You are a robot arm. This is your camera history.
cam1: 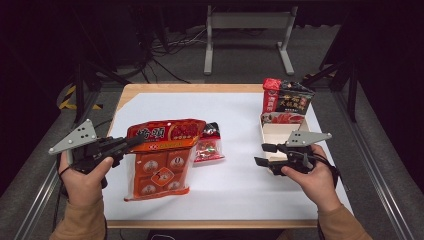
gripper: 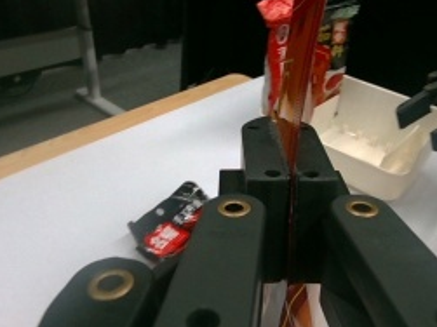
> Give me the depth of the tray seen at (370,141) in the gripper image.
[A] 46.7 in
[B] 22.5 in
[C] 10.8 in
B
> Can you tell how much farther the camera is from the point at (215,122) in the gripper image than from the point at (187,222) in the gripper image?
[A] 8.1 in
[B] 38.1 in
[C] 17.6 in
A
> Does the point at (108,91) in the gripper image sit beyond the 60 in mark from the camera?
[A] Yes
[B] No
A
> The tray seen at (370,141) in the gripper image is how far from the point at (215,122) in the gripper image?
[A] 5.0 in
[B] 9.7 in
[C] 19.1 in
B
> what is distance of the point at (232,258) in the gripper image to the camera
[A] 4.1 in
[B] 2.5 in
B
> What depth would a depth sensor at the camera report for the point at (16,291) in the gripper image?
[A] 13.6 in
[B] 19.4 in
A
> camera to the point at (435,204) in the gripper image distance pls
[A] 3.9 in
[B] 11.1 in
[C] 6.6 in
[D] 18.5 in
D
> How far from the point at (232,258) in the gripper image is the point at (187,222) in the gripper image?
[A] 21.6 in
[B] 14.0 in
B
